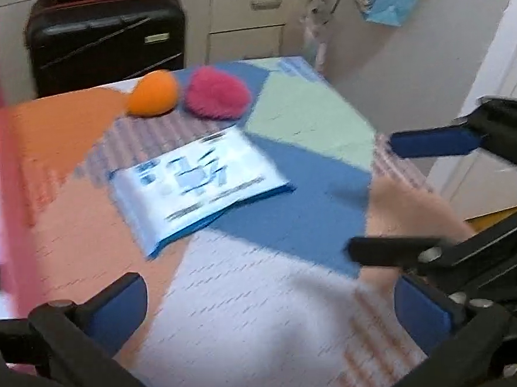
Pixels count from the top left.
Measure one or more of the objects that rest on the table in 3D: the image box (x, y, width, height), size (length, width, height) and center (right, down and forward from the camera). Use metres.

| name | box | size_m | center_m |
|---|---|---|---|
| white wet wipes pack | [110, 126, 184, 132] | [0.120, 0.072, 0.022] | [-0.046, -0.004, 0.333] |

